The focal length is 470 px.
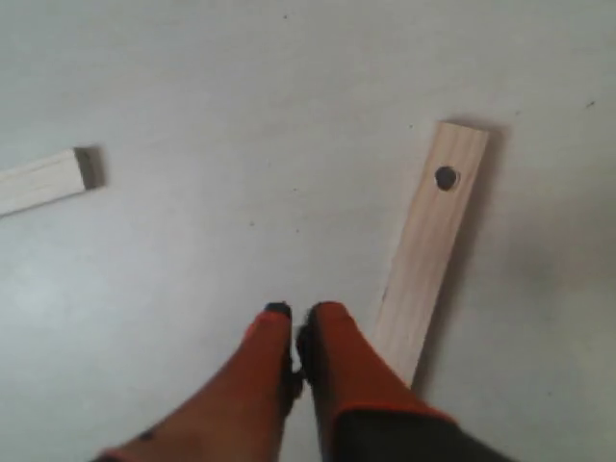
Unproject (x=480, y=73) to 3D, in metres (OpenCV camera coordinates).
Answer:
(0.057, -0.045, 0.156)

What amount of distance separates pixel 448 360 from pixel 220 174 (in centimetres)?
10.6

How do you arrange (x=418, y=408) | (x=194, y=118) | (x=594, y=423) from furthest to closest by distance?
1. (x=194, y=118)
2. (x=594, y=423)
3. (x=418, y=408)

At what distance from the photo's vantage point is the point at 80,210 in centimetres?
19.9

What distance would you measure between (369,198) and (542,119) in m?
0.060

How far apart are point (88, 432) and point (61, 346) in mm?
38

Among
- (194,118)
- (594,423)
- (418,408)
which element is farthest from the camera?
(194,118)

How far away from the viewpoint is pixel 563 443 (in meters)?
0.154

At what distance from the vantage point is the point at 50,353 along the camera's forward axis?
0.207 meters

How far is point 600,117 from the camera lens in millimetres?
148

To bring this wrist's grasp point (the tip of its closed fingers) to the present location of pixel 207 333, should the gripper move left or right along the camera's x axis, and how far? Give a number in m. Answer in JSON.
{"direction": "left", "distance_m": 0.038}

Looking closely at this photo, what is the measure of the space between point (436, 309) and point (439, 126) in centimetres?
6.2

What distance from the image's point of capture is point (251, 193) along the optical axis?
0.179m

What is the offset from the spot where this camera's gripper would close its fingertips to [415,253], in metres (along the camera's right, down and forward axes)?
(0.038, -0.017, 0.042)

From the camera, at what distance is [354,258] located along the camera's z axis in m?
0.170

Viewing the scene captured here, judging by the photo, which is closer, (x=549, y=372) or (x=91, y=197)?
(x=549, y=372)

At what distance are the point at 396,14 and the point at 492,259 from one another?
8.8 centimetres

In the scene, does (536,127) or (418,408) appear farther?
(536,127)

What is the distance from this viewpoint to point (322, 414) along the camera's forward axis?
0.334ft

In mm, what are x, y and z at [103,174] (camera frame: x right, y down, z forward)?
(-83, -15, 196)

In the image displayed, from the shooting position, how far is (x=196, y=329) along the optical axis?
0.616ft

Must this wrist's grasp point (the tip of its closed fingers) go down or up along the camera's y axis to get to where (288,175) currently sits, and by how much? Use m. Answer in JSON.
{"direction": "up", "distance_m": 0.045}

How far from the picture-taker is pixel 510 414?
15.8cm

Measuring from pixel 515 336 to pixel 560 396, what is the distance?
23 mm

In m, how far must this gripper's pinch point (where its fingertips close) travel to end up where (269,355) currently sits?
0.032

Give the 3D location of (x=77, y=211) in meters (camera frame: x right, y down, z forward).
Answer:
(-0.095, 0.000, 0.200)
